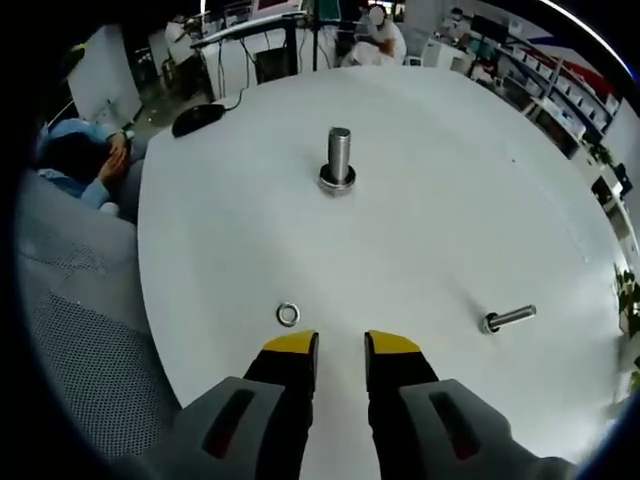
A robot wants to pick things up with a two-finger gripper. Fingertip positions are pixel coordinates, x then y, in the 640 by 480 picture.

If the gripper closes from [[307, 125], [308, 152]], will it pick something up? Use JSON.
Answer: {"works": false, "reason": "misses"}

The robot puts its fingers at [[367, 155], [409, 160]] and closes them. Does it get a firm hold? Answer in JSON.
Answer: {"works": false, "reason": "misses"}

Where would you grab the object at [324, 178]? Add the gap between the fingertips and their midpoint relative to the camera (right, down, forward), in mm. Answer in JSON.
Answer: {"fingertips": [[313, 156], [363, 165]], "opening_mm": 47, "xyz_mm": [3, -70, 182]}

